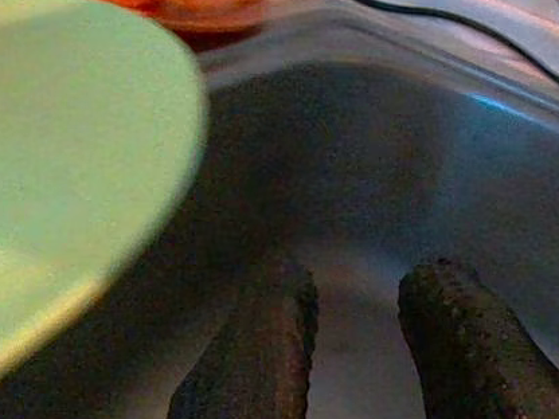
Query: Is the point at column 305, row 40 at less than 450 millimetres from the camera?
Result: yes
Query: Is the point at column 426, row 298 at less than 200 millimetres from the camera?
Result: yes
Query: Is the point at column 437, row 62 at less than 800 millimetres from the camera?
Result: yes
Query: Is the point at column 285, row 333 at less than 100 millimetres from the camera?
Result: yes
